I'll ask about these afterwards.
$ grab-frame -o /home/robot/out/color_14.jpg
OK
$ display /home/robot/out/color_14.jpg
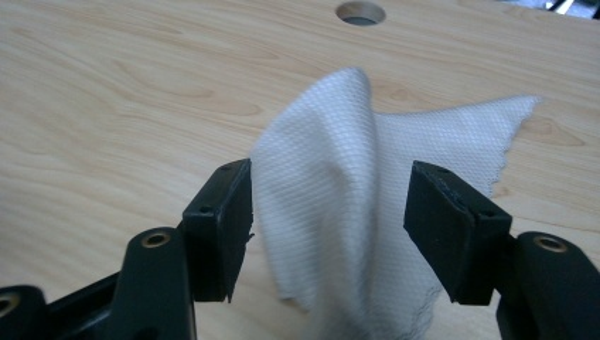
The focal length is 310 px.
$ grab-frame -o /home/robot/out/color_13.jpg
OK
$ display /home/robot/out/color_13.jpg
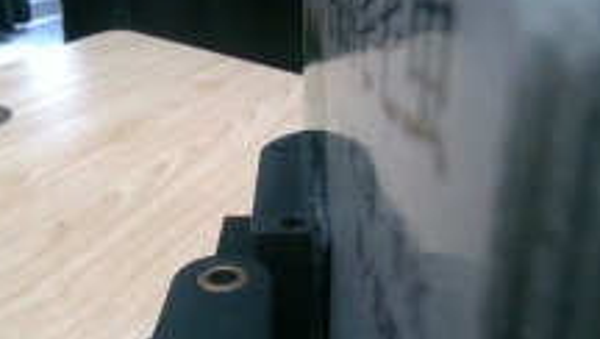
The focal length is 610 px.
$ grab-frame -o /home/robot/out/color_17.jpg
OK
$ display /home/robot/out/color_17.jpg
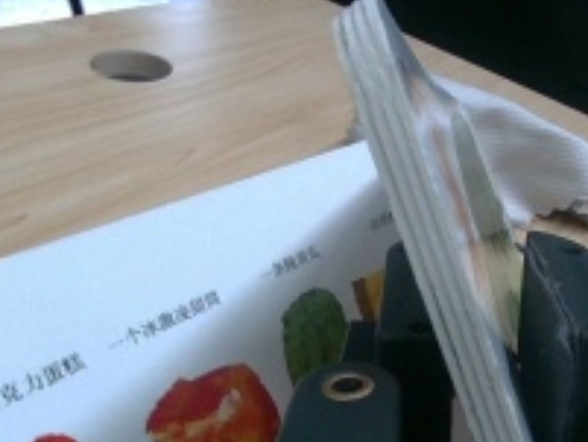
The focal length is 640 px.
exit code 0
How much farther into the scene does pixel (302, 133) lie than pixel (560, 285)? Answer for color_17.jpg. 32.6 cm, approximately.
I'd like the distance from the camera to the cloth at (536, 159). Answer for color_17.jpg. About 34.3 cm.
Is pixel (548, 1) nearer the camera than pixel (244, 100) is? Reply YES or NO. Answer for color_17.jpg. NO.
